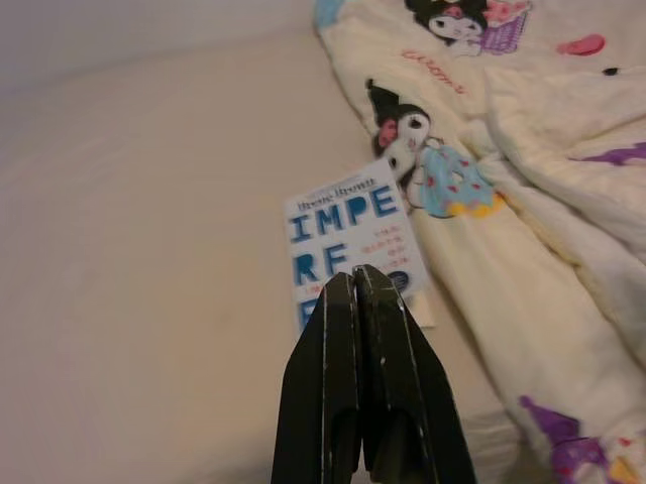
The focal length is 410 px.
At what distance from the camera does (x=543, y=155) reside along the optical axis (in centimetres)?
47.6

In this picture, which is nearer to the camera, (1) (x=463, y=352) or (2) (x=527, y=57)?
(1) (x=463, y=352)

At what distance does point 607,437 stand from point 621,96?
413 mm

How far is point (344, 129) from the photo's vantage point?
651 mm

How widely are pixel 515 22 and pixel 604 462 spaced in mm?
763

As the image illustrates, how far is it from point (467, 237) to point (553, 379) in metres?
0.157

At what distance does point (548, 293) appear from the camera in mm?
403

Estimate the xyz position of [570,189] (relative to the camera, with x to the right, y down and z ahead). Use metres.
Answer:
(0.261, -0.058, 0.441)

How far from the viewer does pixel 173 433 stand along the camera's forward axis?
0.383m

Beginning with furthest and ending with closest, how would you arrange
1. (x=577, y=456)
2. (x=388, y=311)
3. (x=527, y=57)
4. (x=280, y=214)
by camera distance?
(x=527, y=57) > (x=280, y=214) > (x=577, y=456) > (x=388, y=311)

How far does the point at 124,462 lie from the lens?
37.3cm

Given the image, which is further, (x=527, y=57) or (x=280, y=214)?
(x=527, y=57)

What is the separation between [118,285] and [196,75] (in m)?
0.501

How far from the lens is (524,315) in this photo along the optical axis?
15.63 inches

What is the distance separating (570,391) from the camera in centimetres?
36.5

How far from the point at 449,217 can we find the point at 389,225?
69mm

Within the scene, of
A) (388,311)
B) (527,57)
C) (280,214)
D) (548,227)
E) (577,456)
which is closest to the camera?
(388,311)

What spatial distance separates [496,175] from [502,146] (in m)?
0.040

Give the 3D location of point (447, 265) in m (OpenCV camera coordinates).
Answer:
(0.129, 0.024, 0.441)

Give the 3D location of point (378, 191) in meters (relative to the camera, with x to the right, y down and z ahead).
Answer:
(0.060, -0.061, 0.485)

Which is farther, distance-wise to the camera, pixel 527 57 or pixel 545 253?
pixel 527 57

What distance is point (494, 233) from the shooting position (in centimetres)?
44.8

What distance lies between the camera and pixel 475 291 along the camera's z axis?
41.9cm
